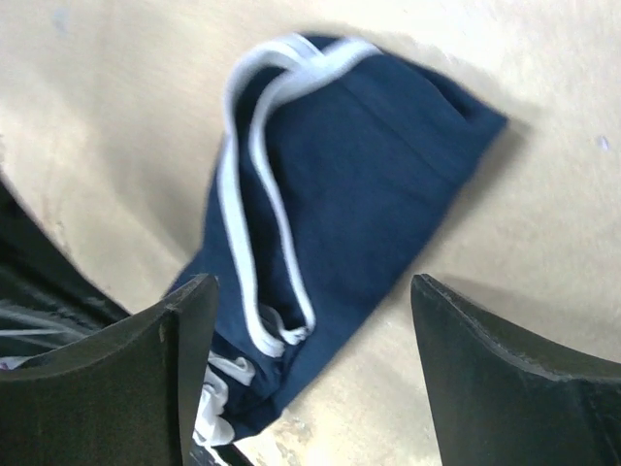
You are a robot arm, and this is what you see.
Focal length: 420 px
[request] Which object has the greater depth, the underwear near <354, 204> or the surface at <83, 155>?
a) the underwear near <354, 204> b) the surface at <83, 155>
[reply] b
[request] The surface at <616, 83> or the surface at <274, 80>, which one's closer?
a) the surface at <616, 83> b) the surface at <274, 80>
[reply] a
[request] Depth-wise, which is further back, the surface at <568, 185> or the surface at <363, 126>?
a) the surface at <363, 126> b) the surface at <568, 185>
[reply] a
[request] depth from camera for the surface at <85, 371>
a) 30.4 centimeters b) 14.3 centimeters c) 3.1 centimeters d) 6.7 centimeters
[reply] d
